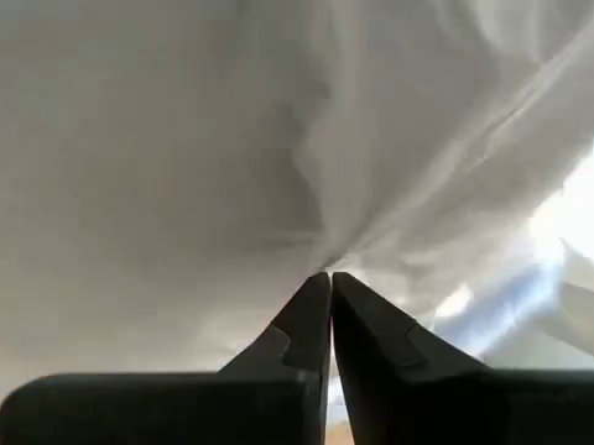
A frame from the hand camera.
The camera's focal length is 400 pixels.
1. Identify the one closer to the camera: the point at (379, 334) or the point at (552, 383).
[a] the point at (552, 383) [b] the point at (379, 334)
[a]
2. Identify the one closer to the camera: the point at (510, 415) or the point at (413, 344).
[a] the point at (413, 344) [b] the point at (510, 415)
[b]
3. Identify the one closer to the camera: the point at (293, 417) or the point at (376, 349).
[a] the point at (376, 349) [b] the point at (293, 417)
[b]
4. What's the camera depth reading for the point at (68, 382)?
[a] 33 mm [b] 18 mm [c] 61 mm
[a]
